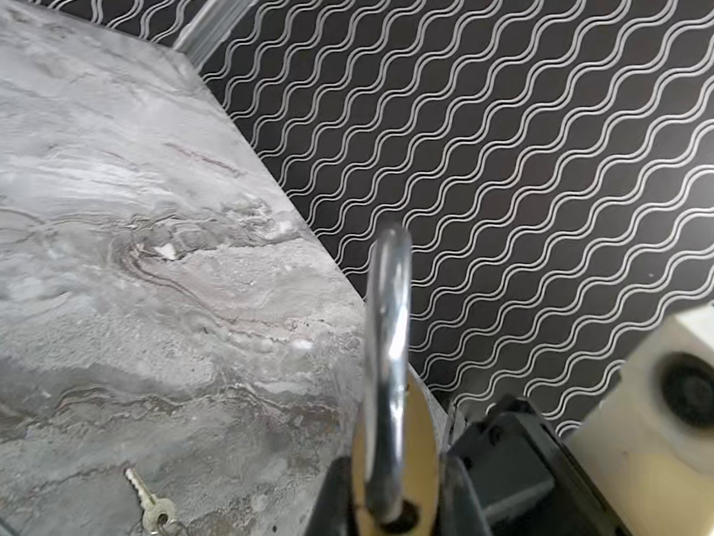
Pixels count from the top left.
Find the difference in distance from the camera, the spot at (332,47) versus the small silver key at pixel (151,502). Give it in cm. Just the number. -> 39.0
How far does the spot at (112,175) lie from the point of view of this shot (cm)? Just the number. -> 45.1
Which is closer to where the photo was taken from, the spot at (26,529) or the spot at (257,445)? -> spot at (26,529)
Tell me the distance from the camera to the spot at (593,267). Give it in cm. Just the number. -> 62.0
